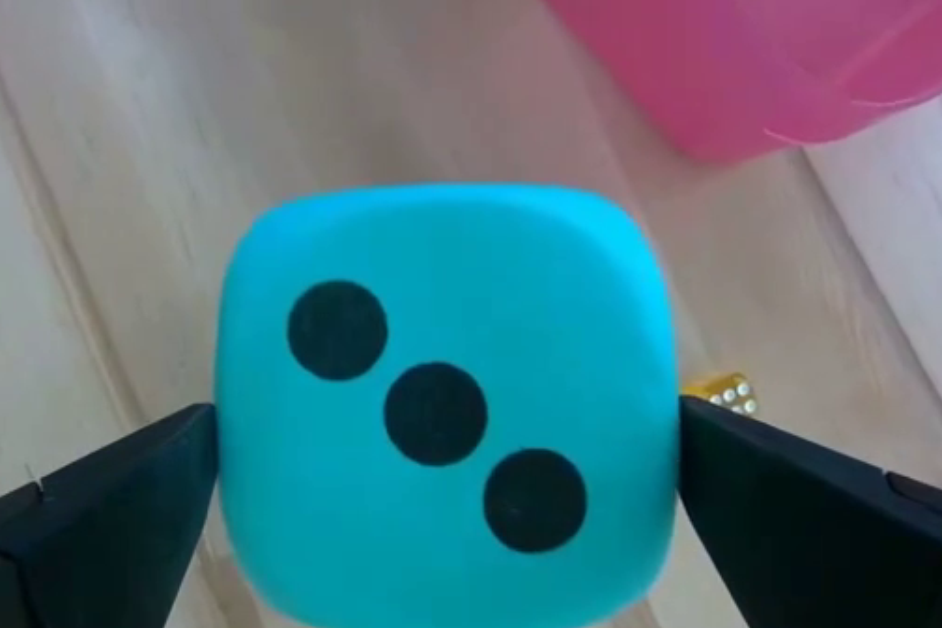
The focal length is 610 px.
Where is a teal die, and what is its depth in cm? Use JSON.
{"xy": [445, 410], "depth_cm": 10.2}
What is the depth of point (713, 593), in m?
0.174
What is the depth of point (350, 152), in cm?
18.5
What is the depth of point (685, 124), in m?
0.165
